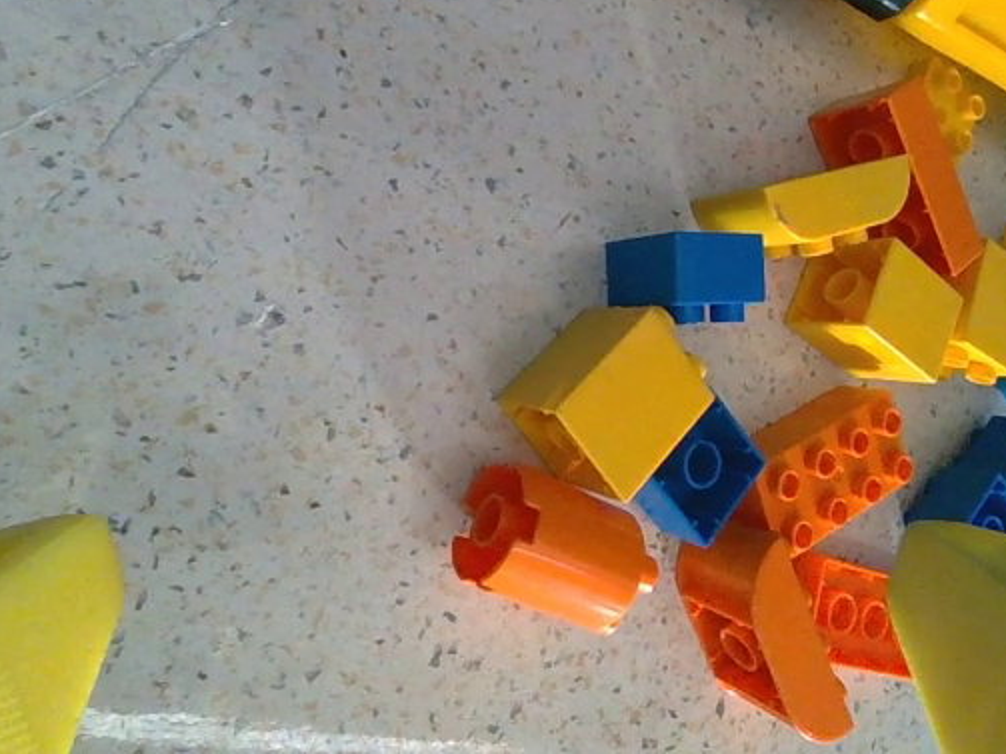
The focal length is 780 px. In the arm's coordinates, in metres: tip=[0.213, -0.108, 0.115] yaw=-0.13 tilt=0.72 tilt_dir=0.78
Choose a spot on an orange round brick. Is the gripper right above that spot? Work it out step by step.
Orange round brick: at (557, 545)
Spot straight below the gripper: (295, 445)
Offset right in the image ≈ 0.054 m
Offset up in the image ≈ -0.022 m
Image right, in the arm's axes = (cos(yaw), sin(yaw)) = (cos(-0.13), sin(-0.13)) = (0.992, -0.130)
Image up, in the arm's axes = (-sin(yaw), cos(yaw)) = (0.130, 0.992)
Move = offset right · image right + offset up · image up = 0.054 · (0.992, -0.130) + (-0.022) · (0.130, 0.992) = (0.051, -0.029) m
Goal = tip + move = (0.213, -0.108) + (0.051, -0.029) = (0.264, -0.137) m
Distance to move = √(0.051² + (-0.029)²) = 0.059 m
Lined up (within 0.02 m)? 0.059 ≥ 0.02, so no
